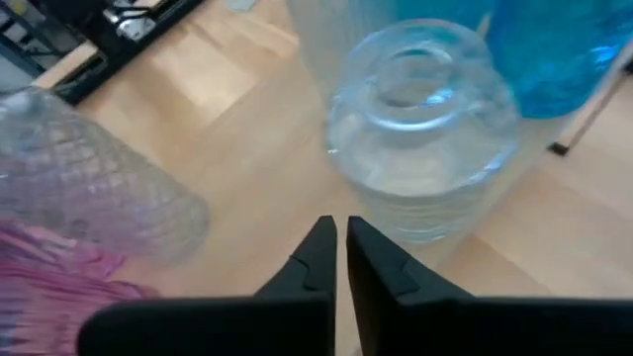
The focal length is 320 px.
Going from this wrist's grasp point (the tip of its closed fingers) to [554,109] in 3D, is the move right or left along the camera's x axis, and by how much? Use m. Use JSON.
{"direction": "right", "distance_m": 0.133}

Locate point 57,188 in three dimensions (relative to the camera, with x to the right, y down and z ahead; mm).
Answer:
(-115, 6, 143)

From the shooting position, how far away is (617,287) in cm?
25.6

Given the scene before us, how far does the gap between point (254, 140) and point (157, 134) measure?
13.07 inches

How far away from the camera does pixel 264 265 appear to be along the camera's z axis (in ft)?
0.650

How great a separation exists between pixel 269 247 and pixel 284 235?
0.012 metres

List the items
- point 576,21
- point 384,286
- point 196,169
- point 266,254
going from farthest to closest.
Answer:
point 196,169, point 266,254, point 576,21, point 384,286

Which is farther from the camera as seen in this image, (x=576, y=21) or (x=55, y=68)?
(x=55, y=68)

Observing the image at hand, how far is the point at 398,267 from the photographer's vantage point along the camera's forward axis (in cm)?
6.8

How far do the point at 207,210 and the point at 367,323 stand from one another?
17.4 centimetres

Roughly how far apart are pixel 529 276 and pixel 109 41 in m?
0.735

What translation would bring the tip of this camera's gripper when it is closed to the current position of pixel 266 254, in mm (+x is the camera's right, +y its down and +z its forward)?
(-41, 30, 92)

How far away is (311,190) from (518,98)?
138mm

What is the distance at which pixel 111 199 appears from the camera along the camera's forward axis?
164mm

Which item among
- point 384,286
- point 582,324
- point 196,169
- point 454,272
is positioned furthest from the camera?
point 454,272

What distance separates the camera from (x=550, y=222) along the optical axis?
0.954ft

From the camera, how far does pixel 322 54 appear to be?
268 millimetres

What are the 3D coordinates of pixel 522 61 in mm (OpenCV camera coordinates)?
(112, -62, 172)

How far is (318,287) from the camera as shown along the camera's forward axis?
62 mm

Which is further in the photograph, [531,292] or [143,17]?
[143,17]

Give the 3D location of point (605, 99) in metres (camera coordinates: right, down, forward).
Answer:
(0.296, -0.078, 0.326)

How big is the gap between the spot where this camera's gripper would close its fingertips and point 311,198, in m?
0.101

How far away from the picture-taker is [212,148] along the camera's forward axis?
0.839 feet

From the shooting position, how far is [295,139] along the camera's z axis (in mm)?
236

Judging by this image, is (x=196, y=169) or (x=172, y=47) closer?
(x=196, y=169)

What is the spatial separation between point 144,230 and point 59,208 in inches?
1.80

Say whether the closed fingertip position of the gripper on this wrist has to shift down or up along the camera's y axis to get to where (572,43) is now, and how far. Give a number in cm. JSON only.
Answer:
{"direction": "up", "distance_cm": 8.3}
